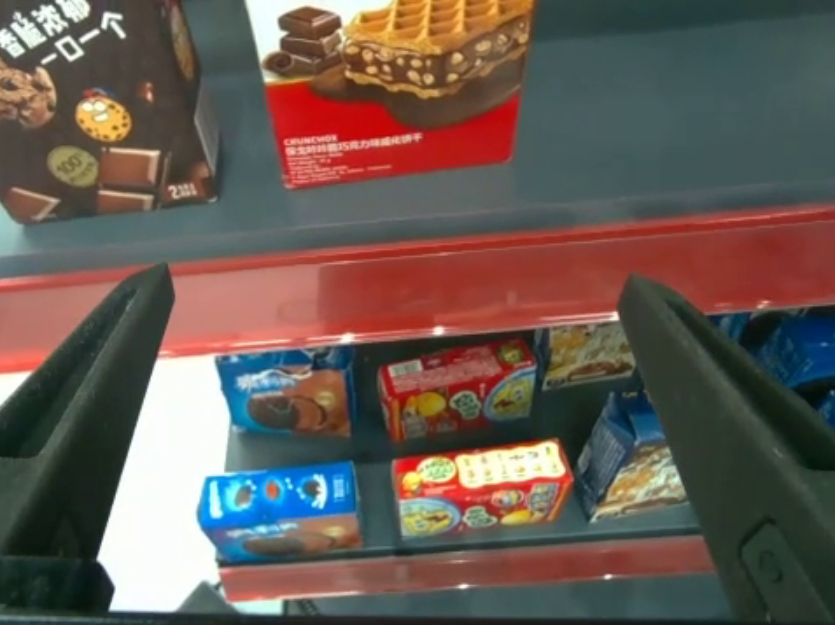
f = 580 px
<question>Looking at this picture, how long is the red box at pixel x=480, y=489, in cm? No need to be exact.</question>
<answer>about 14 cm</answer>
